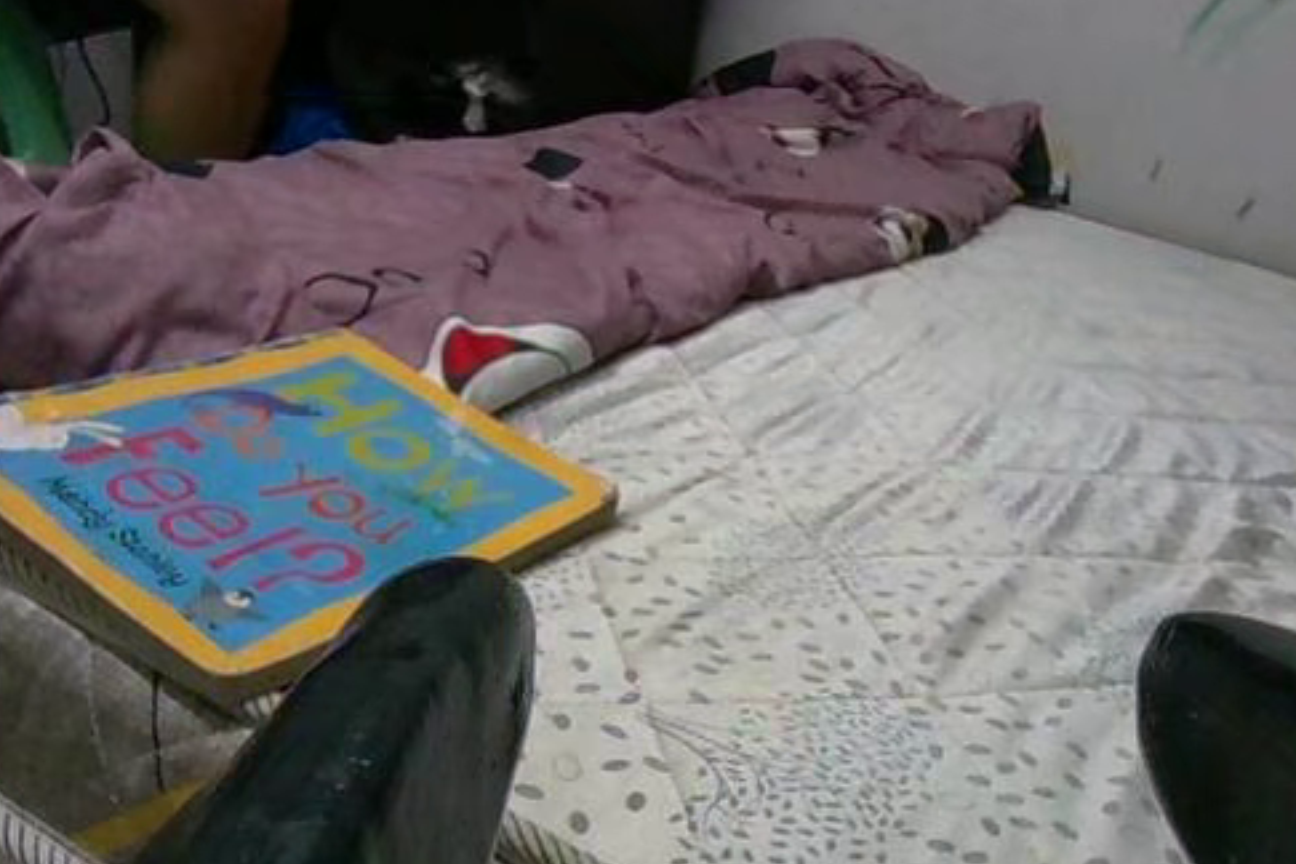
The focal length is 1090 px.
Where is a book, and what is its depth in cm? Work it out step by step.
Location: (238, 484)
Endpoints: (5, 573), (582, 466)
Span in pixels = sqrt((582 - 5)^2 + (573 - 466)^2) = 587 px
Physical span: about 20.5 cm
Depth = focal length * physical span / span in pixels = 1090 * 20.5 / 587 = 38.1 cm
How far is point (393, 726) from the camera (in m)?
0.069
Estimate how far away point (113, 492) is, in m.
0.363
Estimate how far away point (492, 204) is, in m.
0.776
